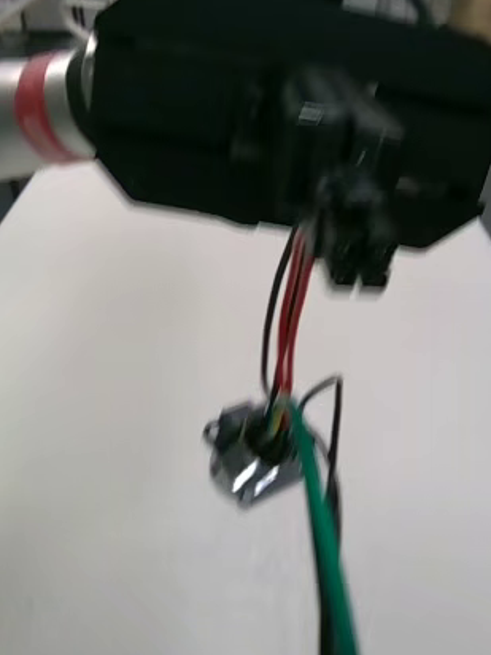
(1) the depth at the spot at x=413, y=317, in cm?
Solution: 76.2 cm
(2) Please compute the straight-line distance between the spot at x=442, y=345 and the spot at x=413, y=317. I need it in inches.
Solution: 2.3 in
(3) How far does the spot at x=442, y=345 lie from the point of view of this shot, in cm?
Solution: 72.0 cm
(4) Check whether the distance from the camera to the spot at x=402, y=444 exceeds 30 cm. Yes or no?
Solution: yes
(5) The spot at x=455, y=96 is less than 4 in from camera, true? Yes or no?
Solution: no
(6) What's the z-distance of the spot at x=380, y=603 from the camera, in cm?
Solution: 47.7 cm
